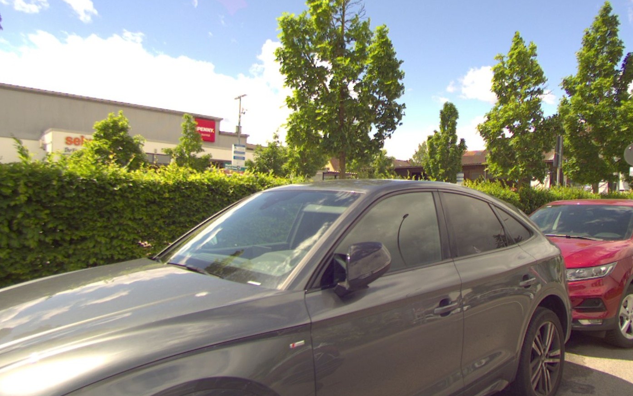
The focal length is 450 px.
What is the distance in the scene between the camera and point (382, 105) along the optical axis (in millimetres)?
8220

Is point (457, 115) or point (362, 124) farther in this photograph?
point (457, 115)

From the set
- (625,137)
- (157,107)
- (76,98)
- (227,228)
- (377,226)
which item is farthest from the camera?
(157,107)

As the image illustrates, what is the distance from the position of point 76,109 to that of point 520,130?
116 ft

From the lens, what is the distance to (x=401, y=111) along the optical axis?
844 centimetres

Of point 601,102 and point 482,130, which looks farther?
point 601,102

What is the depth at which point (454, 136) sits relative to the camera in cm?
4092

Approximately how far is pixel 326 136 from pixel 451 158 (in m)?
34.6

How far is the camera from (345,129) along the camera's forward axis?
26.7 feet

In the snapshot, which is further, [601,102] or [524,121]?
[601,102]

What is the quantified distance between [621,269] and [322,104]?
5.53 metres

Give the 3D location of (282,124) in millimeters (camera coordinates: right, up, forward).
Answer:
(-640, 1339, 8581)

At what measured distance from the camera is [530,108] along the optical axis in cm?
1271

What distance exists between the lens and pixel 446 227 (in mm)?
2744

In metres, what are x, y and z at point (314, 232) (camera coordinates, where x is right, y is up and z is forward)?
(-0.01, -0.29, 3.89)

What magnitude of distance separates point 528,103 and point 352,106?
6592 mm

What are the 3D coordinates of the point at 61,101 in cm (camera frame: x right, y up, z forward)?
(-2011, 736, 3661)

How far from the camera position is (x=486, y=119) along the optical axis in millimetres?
14170

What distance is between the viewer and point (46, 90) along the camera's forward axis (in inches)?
1407

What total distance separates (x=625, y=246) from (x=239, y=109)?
78.7ft

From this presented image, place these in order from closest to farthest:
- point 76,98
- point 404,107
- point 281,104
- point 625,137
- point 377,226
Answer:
point 377,226 < point 404,107 < point 281,104 < point 625,137 < point 76,98

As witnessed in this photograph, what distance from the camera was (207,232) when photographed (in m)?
3.10

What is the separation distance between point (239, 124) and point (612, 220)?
22202 mm
